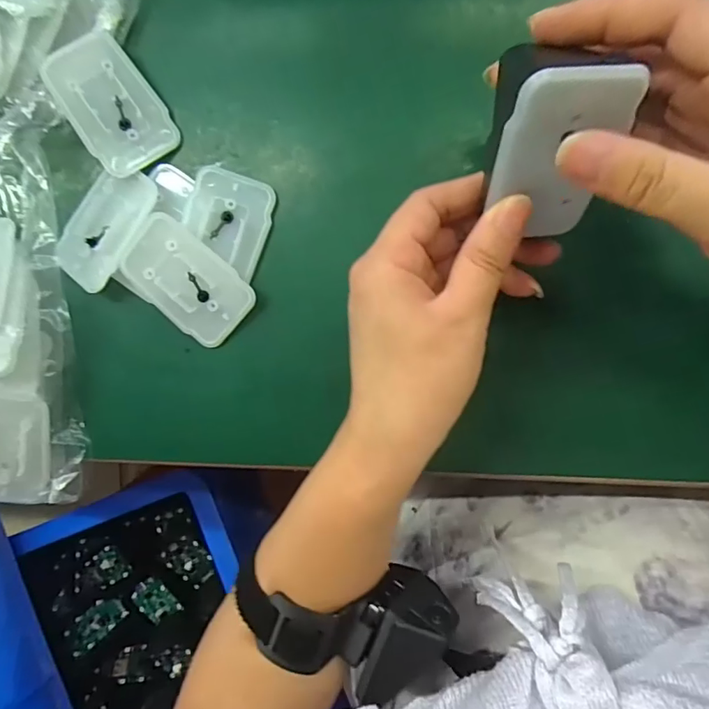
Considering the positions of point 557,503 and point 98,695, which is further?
point 98,695

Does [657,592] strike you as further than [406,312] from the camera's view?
Yes

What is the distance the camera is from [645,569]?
0.883 feet

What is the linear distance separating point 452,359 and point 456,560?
182 mm

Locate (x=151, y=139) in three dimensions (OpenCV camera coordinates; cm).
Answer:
(-10.8, -11.4, 27.0)

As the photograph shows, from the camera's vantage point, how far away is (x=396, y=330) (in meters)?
0.192

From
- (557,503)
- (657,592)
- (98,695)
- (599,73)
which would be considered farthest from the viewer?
(98,695)

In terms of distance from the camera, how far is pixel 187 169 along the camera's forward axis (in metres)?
0.275

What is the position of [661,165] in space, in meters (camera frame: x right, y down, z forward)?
(0.096, -0.059, 0.159)

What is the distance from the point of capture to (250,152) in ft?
0.895

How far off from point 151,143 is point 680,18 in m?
0.237

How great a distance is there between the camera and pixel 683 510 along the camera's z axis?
29.6 centimetres

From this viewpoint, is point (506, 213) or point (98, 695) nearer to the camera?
point (506, 213)

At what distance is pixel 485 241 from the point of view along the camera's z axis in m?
0.197

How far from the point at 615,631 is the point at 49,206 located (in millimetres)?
358

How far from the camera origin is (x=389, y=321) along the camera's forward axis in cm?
19.3

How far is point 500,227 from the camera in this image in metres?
0.195

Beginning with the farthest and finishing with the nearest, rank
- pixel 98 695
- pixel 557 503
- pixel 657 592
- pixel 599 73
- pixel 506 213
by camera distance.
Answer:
pixel 98 695
pixel 557 503
pixel 657 592
pixel 506 213
pixel 599 73

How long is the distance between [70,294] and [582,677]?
0.977 ft

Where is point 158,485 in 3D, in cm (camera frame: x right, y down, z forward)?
(-16.0, 10.7, 41.7)

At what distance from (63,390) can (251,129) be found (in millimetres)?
176

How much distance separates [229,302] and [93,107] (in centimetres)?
11.9

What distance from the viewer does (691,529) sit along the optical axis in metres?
0.286
